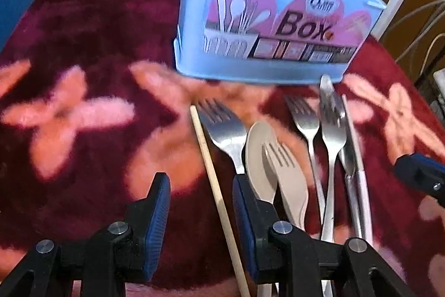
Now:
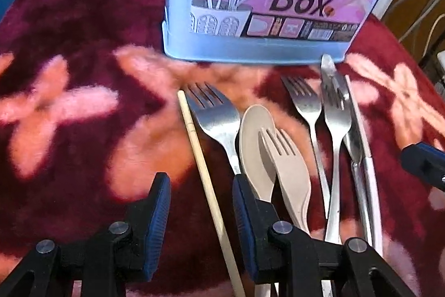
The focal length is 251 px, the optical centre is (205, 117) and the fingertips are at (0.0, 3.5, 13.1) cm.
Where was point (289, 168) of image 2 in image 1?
[289, 178]
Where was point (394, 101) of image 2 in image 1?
[387, 119]
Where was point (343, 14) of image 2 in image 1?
[342, 39]
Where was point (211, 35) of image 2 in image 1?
[221, 56]
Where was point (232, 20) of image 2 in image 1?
[241, 43]
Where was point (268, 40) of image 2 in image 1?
[272, 62]
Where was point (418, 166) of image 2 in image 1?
[411, 175]
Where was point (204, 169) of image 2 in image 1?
[213, 178]
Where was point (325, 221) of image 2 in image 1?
[320, 226]
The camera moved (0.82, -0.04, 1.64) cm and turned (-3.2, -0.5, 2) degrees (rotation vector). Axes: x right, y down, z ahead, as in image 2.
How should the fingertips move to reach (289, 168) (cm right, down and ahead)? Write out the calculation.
Same point in image 1: (289, 178)
Lens distortion: small
Without the rotation = (289, 178) rotated by (3.2, 0.5, -2) degrees = (292, 161)
Disparity in y = 161 - 168 = -7 px, too small to triangulate
Estimated depth ≈ 13.6 cm
Right of the camera ≈ 4.8 cm
Down from the camera ≈ 2.9 cm
From the fingertips = (right, down, depth) - fingertips = (4.8, 2.9, 13.6) - (0.0, 3.5, 13.1) = (4.8, -0.6, 0.5) cm
Would closing now pinch that exact spot? maybe
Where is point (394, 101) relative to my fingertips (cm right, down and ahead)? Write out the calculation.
Same point in image 1: (387, 119)
Lens distortion: too large to triangulate
Estimated depth ≈ 20.6 cm
Right of the camera ≈ 19.6 cm
Down from the camera ≈ -1.6 cm
From the fingertips = (right, down, depth) - fingertips = (19.6, -1.6, 20.6) - (0.0, 3.5, 13.1) = (19.6, -5.1, 7.5) cm
Would closing now pinch that exact spot? no
